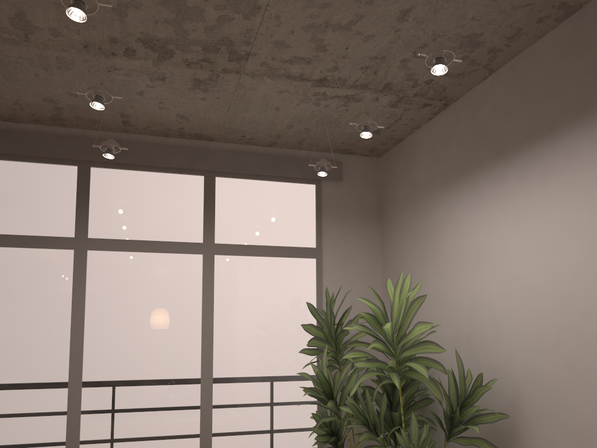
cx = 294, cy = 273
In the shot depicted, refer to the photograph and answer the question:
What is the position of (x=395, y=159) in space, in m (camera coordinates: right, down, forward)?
(0.91, -1.03, 4.64)

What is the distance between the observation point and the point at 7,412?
3.87 m

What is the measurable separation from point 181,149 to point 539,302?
3.04 meters

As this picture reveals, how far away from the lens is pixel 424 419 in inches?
130

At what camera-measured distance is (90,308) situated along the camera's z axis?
411 centimetres

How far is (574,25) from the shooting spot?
270 centimetres

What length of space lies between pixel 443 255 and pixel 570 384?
1.41 m

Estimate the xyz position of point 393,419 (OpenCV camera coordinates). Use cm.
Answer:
(66, 97, 345)

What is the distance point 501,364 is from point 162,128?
312 cm

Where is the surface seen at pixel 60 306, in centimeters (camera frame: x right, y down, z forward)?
(-184, 26, 405)

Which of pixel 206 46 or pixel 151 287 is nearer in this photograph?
pixel 206 46

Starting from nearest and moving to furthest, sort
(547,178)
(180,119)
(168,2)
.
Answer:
(168,2)
(547,178)
(180,119)

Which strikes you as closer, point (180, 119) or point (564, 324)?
point (564, 324)

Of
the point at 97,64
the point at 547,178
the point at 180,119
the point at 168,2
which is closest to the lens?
the point at 168,2

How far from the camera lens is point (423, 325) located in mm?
2903

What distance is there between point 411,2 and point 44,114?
9.36ft

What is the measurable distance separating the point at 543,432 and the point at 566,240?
1061 mm

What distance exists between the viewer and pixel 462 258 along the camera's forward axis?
3.61 metres

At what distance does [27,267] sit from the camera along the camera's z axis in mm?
4012

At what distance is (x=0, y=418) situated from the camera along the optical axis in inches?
152

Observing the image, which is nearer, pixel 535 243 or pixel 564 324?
pixel 564 324

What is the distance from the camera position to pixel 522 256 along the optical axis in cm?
303

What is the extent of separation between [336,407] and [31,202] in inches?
112
